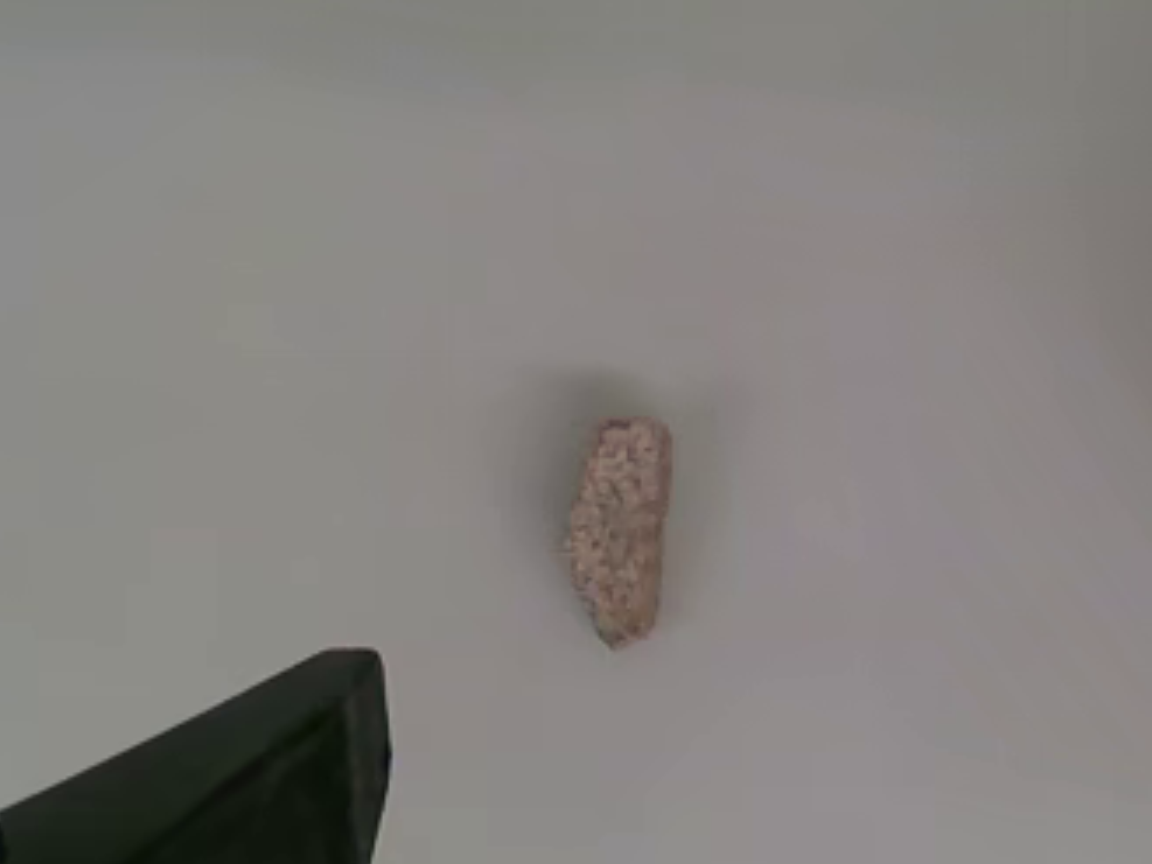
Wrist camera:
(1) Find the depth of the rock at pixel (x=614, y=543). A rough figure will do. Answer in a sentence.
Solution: The camera's distance to the rock at pixel (x=614, y=543) comes out to 410 millimetres.
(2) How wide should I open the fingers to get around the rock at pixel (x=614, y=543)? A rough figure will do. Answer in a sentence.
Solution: The real-world width of the rock at pixel (x=614, y=543) is close to 28 millimetres.
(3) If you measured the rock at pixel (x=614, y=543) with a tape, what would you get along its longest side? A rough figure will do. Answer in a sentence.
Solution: Measured along its longest side, the rock at pixel (x=614, y=543) is about 67 millimetres.
